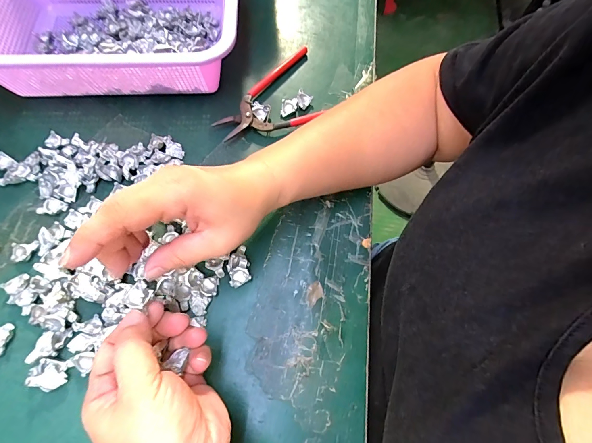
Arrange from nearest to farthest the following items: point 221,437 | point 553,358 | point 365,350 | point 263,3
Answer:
point 553,358 → point 221,437 → point 365,350 → point 263,3

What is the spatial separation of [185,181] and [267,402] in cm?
17.8

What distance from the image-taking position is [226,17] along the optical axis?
0.294 m

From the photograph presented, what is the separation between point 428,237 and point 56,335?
0.957ft

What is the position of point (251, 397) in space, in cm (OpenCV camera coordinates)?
(-3.4, 13.6, 25.0)

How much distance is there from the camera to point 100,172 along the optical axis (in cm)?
30.4

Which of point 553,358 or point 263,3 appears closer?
point 553,358

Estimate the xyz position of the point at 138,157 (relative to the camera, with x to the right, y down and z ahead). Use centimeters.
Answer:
(-15.5, -6.3, 31.6)

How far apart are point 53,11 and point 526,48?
0.489 meters

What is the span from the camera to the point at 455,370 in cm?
16.7

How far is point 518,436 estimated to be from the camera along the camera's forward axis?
13.9 cm

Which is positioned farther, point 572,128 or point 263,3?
point 263,3

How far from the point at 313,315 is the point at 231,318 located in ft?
0.226

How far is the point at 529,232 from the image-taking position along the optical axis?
0.544 feet

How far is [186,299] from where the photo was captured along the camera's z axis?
0.883 feet

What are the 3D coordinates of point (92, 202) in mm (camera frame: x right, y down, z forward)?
(-188, -17, 298)

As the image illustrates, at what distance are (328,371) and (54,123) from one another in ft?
1.195

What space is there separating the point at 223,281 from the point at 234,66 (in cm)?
24.4

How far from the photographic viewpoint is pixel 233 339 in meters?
0.265

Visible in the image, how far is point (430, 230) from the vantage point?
0.215 m

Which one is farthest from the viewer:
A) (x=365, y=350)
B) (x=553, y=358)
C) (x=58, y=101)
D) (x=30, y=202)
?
(x=58, y=101)

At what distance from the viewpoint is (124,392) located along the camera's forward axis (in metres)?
0.173

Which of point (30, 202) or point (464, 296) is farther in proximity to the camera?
point (30, 202)
